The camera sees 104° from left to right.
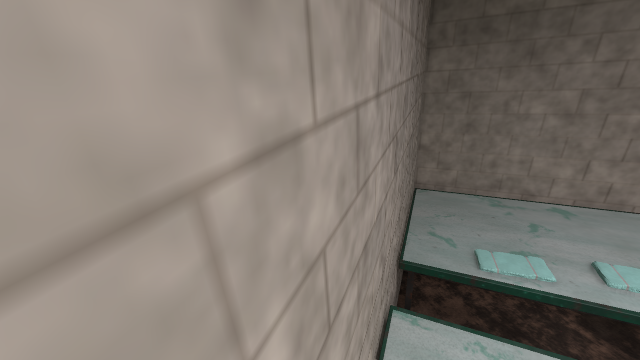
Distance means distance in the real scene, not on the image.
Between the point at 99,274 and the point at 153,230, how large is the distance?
3.1 centimetres

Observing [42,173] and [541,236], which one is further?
[541,236]

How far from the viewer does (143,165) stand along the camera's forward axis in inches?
5.44

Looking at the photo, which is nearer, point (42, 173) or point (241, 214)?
point (42, 173)

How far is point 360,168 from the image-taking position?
57.4 centimetres

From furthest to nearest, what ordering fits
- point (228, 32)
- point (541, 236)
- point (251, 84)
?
1. point (541, 236)
2. point (251, 84)
3. point (228, 32)

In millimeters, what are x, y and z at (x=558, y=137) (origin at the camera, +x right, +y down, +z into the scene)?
(2115, -377, 2238)

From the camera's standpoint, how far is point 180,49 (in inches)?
5.92

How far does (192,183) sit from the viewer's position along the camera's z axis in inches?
6.62

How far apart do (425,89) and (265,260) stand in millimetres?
2693

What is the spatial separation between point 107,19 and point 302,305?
0.355 m

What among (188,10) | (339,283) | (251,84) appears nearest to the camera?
(188,10)

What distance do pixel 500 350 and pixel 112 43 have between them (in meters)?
1.682

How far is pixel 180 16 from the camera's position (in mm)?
148

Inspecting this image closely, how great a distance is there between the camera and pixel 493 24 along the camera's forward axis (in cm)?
212.2

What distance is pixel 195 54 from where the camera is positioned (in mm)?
160

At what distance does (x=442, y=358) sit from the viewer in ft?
3.870

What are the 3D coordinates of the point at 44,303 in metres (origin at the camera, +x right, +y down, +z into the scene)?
(-0.117, 0.052, 0.107)

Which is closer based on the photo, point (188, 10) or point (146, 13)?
point (146, 13)

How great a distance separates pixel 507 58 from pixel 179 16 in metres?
2.804

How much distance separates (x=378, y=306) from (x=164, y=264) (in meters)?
1.164

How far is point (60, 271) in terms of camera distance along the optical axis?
111 millimetres

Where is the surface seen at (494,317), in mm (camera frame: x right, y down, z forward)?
(1523, 1200, 2202)
